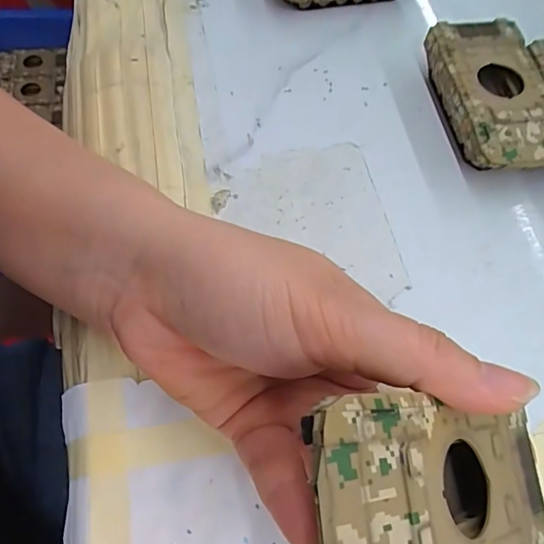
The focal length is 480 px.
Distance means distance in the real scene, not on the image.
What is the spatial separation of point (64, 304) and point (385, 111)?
0.674 ft

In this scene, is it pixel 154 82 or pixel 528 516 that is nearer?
pixel 528 516

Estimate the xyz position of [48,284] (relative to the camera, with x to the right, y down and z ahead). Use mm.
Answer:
(-85, 5, 177)

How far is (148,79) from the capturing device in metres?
0.269

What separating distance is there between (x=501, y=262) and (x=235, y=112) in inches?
6.34

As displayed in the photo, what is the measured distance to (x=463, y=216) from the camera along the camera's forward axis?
0.251 metres

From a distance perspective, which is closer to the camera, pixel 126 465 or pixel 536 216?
pixel 126 465

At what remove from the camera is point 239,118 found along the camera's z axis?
26.8 cm

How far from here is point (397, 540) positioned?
10.3cm

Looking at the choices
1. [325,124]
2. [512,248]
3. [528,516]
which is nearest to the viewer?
[528,516]

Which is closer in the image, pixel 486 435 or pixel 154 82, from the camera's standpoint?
pixel 486 435

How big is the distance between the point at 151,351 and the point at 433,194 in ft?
0.568

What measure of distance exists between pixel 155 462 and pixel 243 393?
0.053 metres

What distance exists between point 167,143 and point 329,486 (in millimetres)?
199

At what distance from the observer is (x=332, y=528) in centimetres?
9.5

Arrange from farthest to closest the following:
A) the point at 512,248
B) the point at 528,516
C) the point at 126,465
1. the point at 512,248
2. the point at 126,465
3. the point at 528,516

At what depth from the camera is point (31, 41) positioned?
64.0 centimetres

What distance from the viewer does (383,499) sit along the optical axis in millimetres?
105

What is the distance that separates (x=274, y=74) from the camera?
0.285 meters

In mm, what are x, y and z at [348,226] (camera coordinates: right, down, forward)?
(38, -23, 243)

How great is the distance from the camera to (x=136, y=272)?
14.9cm

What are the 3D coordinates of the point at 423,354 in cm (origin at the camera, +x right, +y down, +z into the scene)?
(4.0, 2.2, 12.6)

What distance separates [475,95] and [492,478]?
0.640ft
